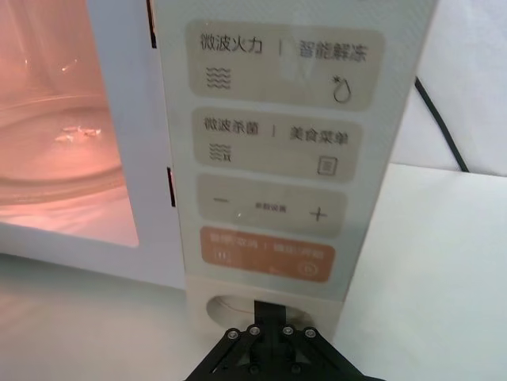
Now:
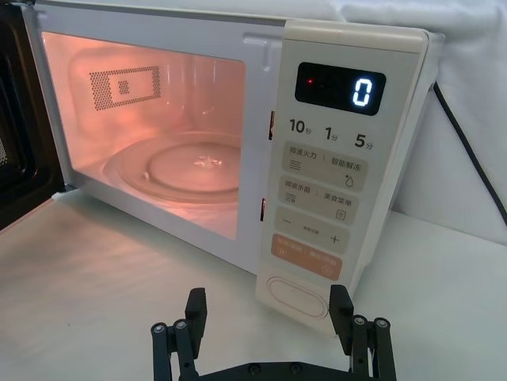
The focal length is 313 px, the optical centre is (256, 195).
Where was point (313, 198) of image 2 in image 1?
[267, 143]
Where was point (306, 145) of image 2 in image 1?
[237, 23]
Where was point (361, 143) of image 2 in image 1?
out of view
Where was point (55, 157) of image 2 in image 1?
out of view
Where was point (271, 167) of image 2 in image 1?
[167, 94]
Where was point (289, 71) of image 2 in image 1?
out of view
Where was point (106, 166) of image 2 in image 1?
out of view
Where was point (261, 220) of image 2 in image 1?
[174, 206]
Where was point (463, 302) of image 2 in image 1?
[442, 244]
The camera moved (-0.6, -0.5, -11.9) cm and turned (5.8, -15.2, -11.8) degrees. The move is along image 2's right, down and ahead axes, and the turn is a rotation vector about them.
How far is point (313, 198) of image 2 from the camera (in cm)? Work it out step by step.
Match in image 1: (267, 143)
Lens distortion: small
Without the rotation = (267, 143) rotated by (-5.8, 15.2, 11.8) degrees = (360, 186)
Shift in x = 360 - 313 = 47 px
Pixels from centre = 360 - 256 = 104 px
Depth = (focal length * move right - pixels from centre * move ahead) / shift = (313 * (-0.6) - 104 * (-11.9)) / 47 = (-187.8 - (-1237.6)) / 47 = 1049.8 / 47 = 22.3 cm
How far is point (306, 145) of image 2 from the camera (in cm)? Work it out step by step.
Match in image 1: (237, 23)
Lens distortion: small
Without the rotation = (237, 23) rotated by (-5.8, 15.2, 11.8) degrees = (352, 65)
Shift in y = 65 - 145 = -80 px
Pixels from centre = 65 - 195 = -130 px
Depth = (focal length * move down - pixels from centre * move ahead) / shift = (313 * (-0.5) - (-130) * (-11.9)) / (-80) = (-156.5 - 1547) / (-80) = -1703.5 / (-80) = 21.3 cm
